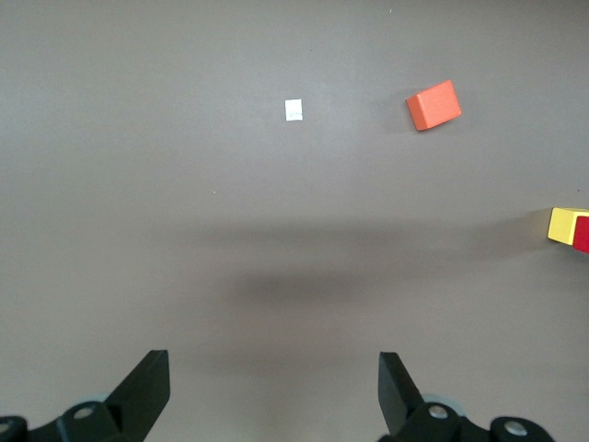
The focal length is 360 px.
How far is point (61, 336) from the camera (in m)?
0.60
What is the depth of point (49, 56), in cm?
50.7
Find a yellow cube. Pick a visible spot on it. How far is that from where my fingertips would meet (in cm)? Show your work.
Where the fingertips would meet: at (275, 359), depth: about 16.4 cm
Yellow cube: at (563, 220), depth: about 52.7 cm
Forward = object depth - fingertip depth = 52.7 - 16.4 = 36.3 cm
Right of the fingertips: about 40.7 cm
Down from the fingertips: about -6.9 cm
Distance = sqrt(forward^2 + right^2 + down^2) = sqrt(36.3^2 + 40.7^2 + (-6.9)^2) = 55.0 cm
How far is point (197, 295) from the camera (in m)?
0.58
